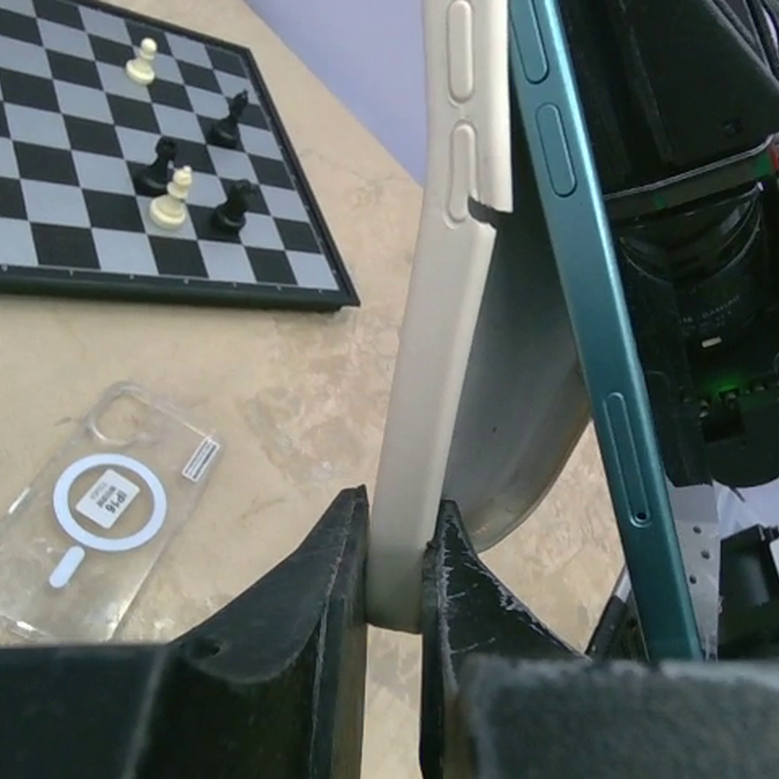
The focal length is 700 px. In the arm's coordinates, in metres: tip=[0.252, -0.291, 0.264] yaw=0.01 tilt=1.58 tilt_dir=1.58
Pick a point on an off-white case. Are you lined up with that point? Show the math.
Off-white case: at (434, 323)
Going straight down, the gripper lands at: (396, 509)
Gap right in the picture: about -0.022 m (as if seen from straight overhead; perspective puts the point's pixel right of the landing spot)
Gap up in the picture: about -0.002 m
Picture right, in the arm's axes = (cos(yaw), sin(yaw)) = (cos(0.01), sin(0.01)) = (1.000, 0.010)
Picture up, in the arm's axes = (-sin(yaw), cos(yaw)) = (-0.010, 1.000)
Move = gap right * picture right + gap up * picture up = -0.022 * (1.000, 0.010) + (-0.002) * (-0.010, 1.000) = (-0.022, -0.002) m
Goal = tip + move = (0.252, -0.291) + (-0.022, -0.002) = (0.230, -0.293) m
Length of the move = sqrt((-0.022)^2 + (-0.002)^2) = 0.022 m
Lined up (within 0.02 m)? 0.022 >= 0.02, so no
